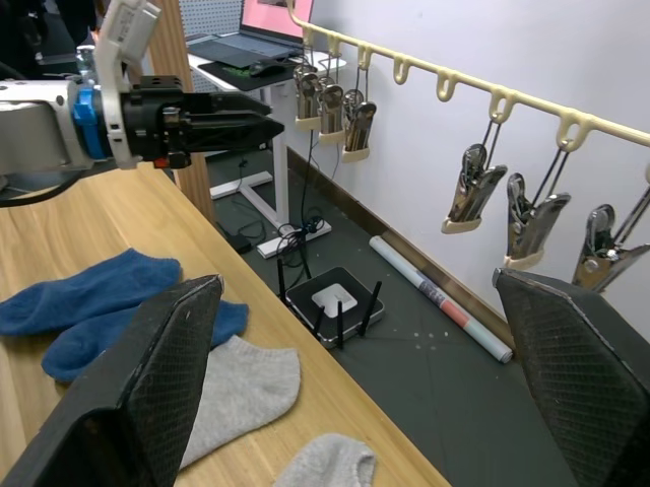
The surface at (72, 135) sits 271 mm from the camera.
The Euclidean distance from the surface at (170, 340) to the surface at (371, 411) measures 316 mm.
Measured point to point, the surface at (108, 37) and the surface at (249, 390) are 295 mm apart.
The surface at (214, 97) is at a depth of 296 mm.
In camera coordinates, the surface at (371, 411) has a depth of 352 mm.
The extra depth of the surface at (403, 440) over the surface at (108, 37) is 76 mm.
Between the surface at (170, 340) and the surface at (249, 390), the greater distance from the camera belongs to the surface at (249, 390).
The surface at (403, 440) and the surface at (72, 135) are 348 mm apart.
